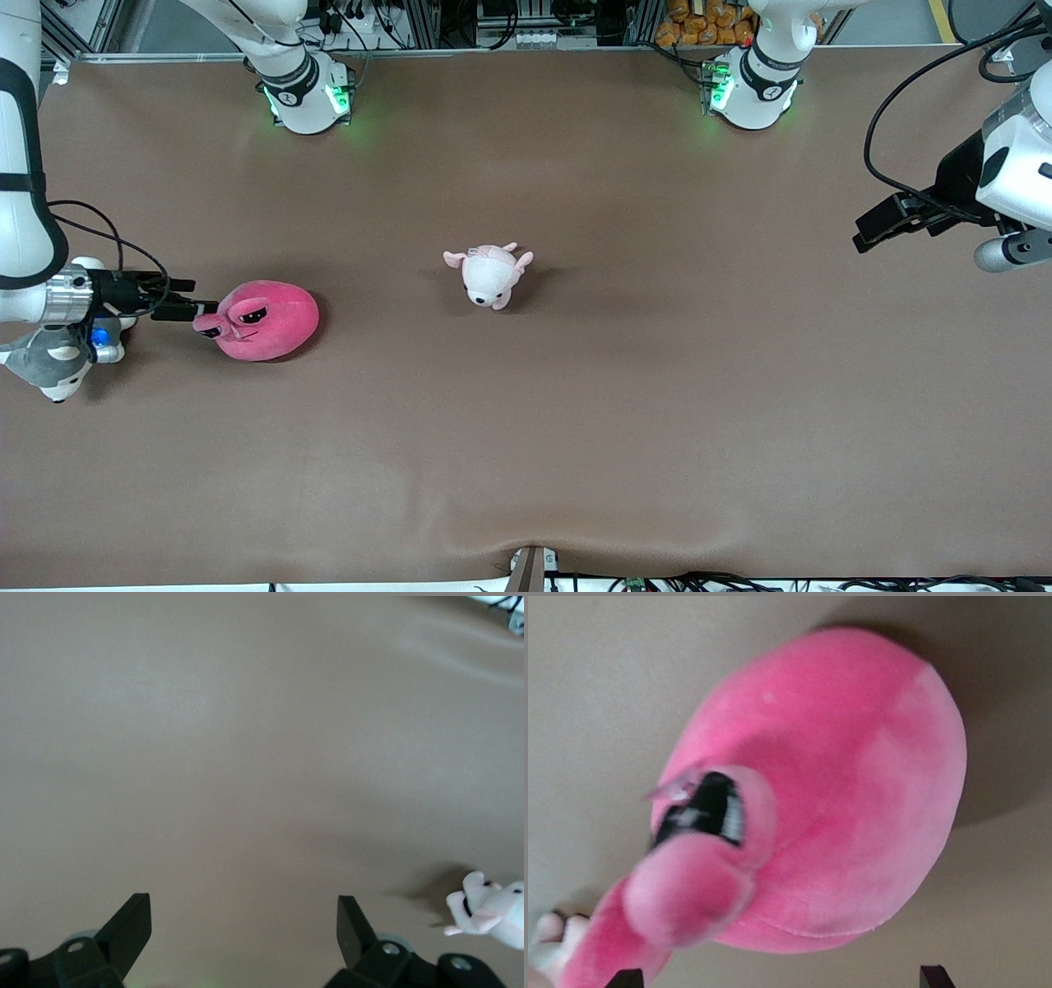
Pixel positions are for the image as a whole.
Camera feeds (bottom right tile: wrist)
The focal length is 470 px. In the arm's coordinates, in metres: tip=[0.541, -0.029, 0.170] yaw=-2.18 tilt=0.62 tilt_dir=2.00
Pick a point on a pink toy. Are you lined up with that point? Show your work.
Pink toy: at (829, 785)
Going straight down, the gripper lands at: (807, 921)
Offset right in the picture ≈ 0.000 m
Offset up in the picture ≈ 0.047 m
Picture right, in the arm's axes = (cos(yaw), sin(yaw)) = (cos(-2.18), sin(-2.18)) = (-0.572, -0.820)
Picture up, in the arm's axes = (-sin(yaw), cos(yaw)) = (0.820, -0.572)
Move = offset right * picture right + offset up * picture up = 0.000 * (-0.572, -0.820) + 0.047 * (0.820, -0.572) = (0.039, -0.027) m
Goal = tip + move = (0.541, -0.029) + (0.039, -0.027) = (0.580, -0.056) m
Distance to move = sqrt(0.039^2 + (-0.027)^2) = 0.047 m
Lined up (within 0.02 m)? 0.047 >= 0.02, so no
